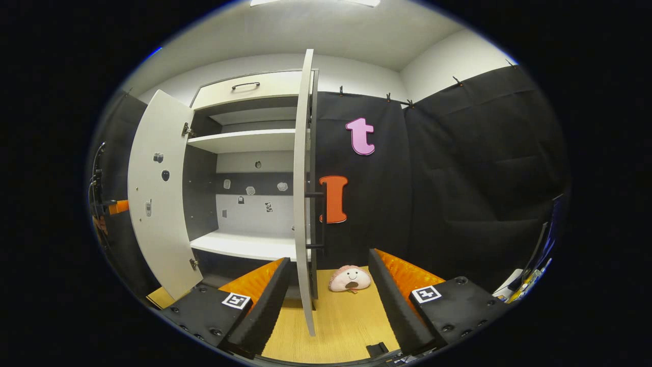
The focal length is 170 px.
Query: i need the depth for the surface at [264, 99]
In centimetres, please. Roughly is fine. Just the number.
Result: 24
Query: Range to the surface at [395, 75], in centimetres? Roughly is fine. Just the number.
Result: 100
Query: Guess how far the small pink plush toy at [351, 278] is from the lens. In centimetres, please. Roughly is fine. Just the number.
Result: 34
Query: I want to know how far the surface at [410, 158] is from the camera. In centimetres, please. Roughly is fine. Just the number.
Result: 52
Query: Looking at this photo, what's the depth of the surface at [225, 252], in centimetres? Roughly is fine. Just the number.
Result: 23
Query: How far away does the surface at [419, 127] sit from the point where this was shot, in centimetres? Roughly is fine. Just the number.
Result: 47
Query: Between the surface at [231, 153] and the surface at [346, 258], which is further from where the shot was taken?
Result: surface at [346, 258]
